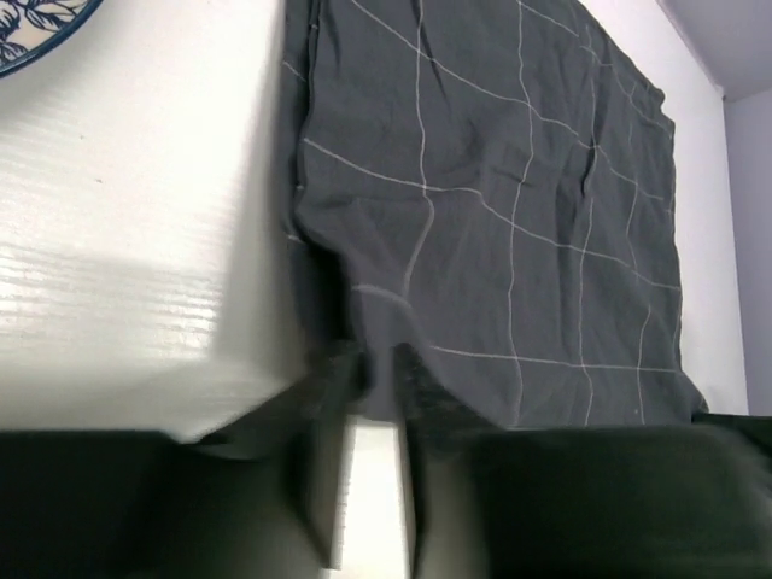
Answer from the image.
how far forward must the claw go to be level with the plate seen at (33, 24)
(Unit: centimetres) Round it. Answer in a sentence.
The forward offset of the plate seen at (33, 24) from the gripper's fingertips along the approach axis is 7 centimetres.
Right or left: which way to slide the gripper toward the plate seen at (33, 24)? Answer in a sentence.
Aligning the TCP with the plate seen at (33, 24) requires a shift to the left.
